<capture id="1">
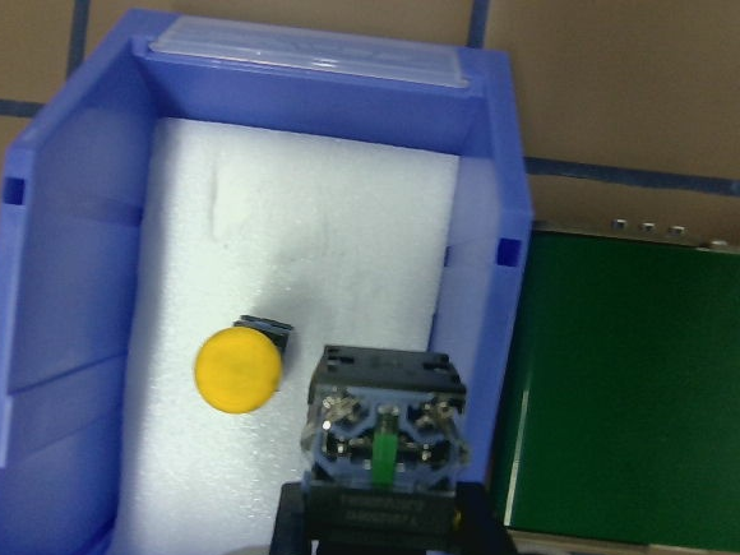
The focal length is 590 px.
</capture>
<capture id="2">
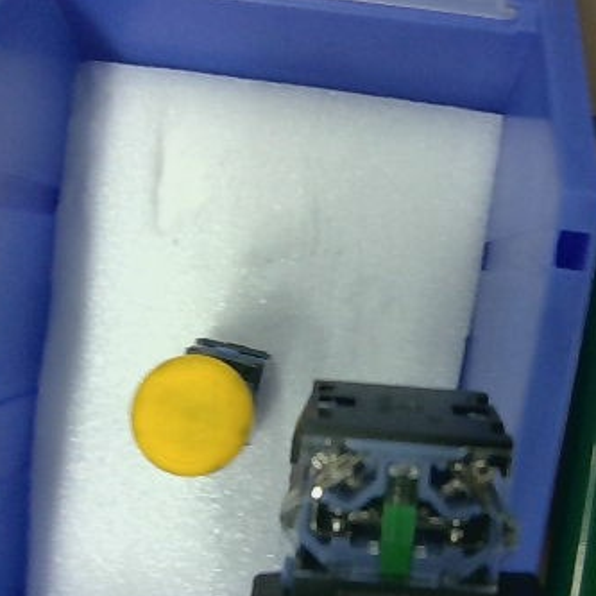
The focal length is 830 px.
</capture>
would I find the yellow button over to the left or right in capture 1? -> left
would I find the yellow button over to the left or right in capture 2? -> left
